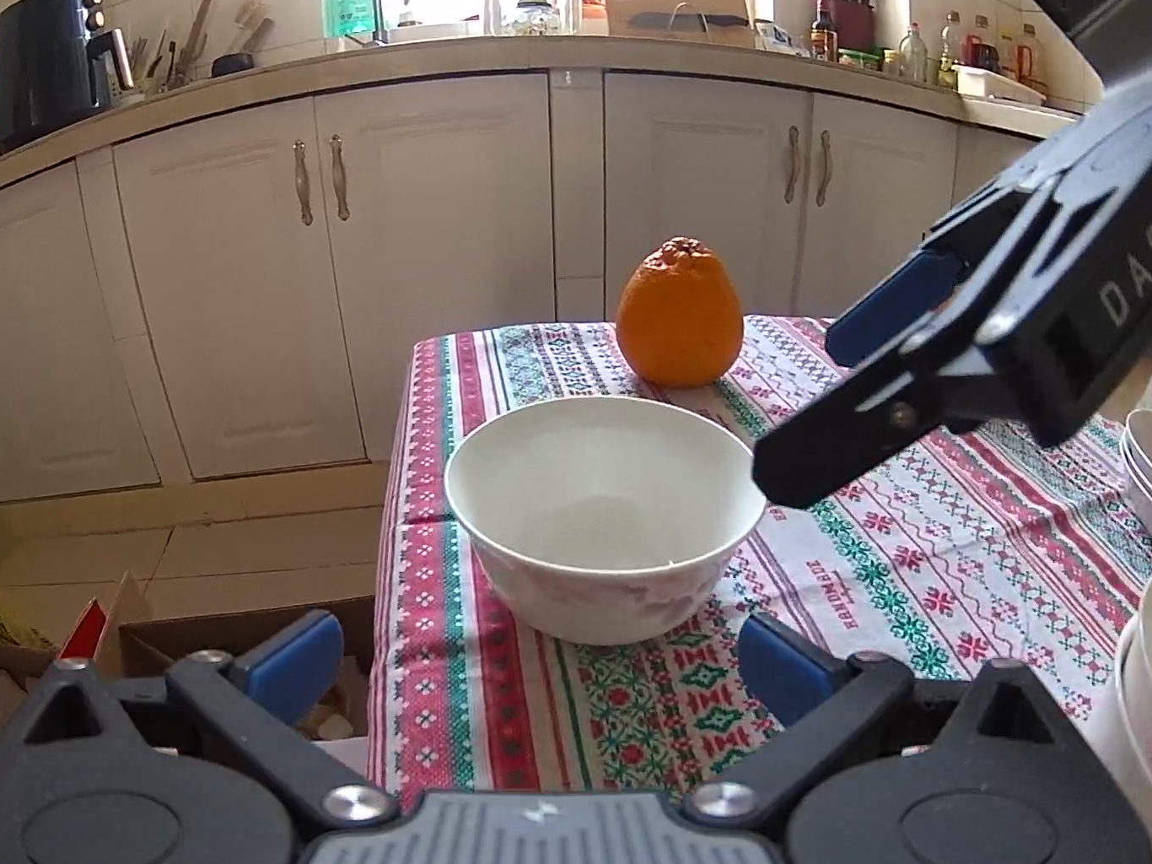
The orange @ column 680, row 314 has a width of 8 centimetres.
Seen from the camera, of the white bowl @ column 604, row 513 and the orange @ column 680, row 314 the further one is the orange.
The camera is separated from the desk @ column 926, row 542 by 26 centimetres.
